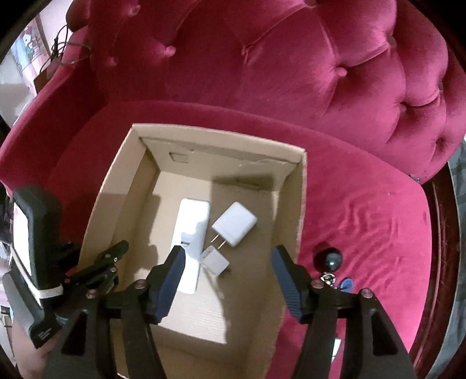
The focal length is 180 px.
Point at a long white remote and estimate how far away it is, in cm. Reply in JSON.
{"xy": [191, 223], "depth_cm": 24.6}
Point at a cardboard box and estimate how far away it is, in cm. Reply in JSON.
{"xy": [224, 328], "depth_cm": 21.0}
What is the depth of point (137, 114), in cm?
36.8
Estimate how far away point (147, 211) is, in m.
0.269
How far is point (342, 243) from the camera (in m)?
0.250
